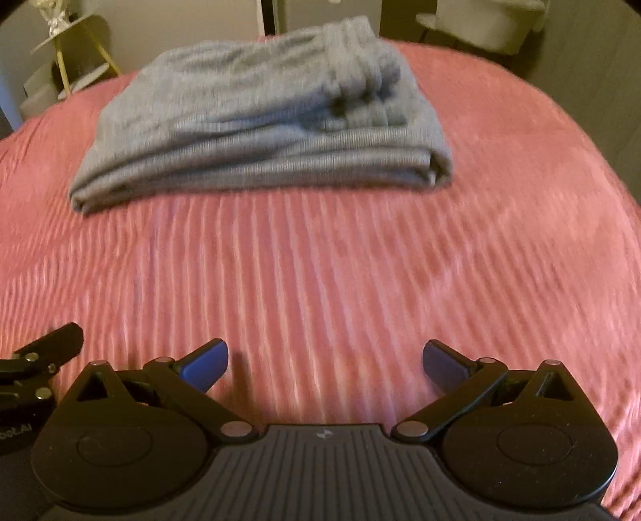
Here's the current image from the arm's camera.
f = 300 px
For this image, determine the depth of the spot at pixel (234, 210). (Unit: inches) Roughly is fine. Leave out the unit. 9
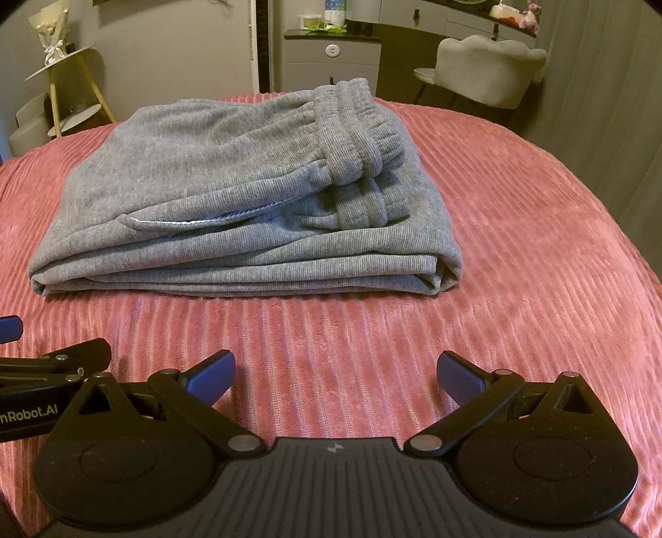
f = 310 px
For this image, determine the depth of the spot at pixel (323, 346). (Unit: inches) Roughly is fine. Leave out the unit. 7
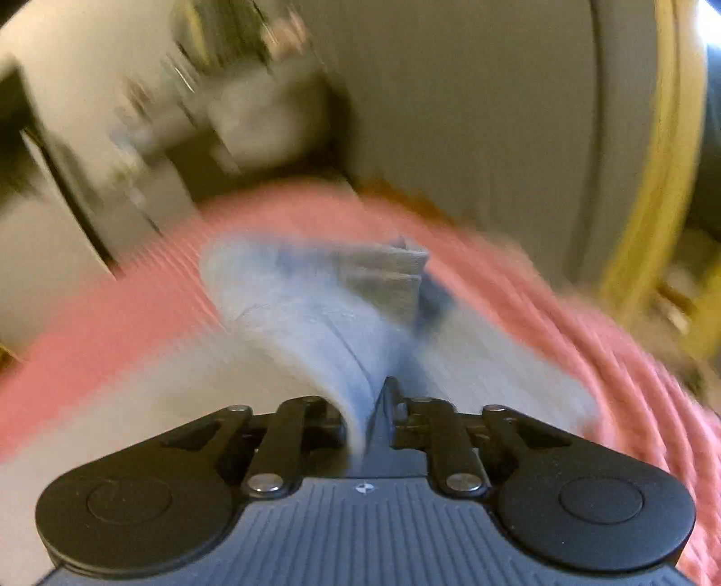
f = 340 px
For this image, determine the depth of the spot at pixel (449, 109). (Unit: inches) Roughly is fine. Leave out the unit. 32
